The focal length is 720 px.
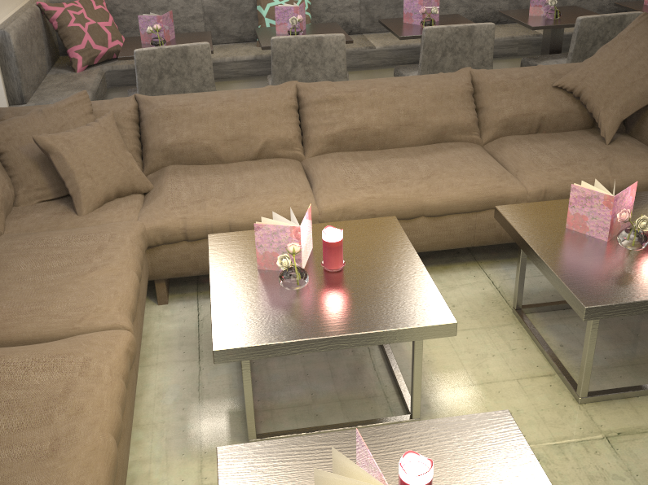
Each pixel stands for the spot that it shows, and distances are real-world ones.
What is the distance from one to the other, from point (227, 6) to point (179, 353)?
9.44 feet

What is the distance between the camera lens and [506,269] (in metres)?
2.99

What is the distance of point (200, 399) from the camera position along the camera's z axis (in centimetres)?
233

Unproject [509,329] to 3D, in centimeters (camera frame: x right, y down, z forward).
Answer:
(66, 31, 263)

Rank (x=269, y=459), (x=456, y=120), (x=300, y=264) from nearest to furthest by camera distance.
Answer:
(x=269, y=459)
(x=300, y=264)
(x=456, y=120)

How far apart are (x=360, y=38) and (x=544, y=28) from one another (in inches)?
48.8

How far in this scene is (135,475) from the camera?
2.06m

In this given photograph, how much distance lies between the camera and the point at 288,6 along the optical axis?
4.02 m

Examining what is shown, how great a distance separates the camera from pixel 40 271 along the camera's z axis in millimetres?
2283

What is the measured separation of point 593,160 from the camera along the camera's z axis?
2.94m

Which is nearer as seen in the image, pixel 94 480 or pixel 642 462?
pixel 94 480

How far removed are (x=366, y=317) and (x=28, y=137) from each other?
1.58m

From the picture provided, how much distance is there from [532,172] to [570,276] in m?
0.82

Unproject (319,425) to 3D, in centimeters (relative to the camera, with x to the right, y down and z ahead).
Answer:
(-2, 55, 222)

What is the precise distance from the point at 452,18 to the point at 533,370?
260 centimetres

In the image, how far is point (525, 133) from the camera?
10.5 ft

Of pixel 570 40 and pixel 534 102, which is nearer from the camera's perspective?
pixel 534 102

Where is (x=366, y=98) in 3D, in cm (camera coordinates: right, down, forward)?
(18, -62, 306)

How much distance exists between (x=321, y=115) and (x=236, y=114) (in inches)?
14.3

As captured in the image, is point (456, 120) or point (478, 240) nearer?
point (478, 240)

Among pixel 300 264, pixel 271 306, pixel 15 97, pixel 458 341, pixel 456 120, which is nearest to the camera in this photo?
pixel 271 306

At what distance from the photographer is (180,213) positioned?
2.66m

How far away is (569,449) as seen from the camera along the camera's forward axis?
212 cm
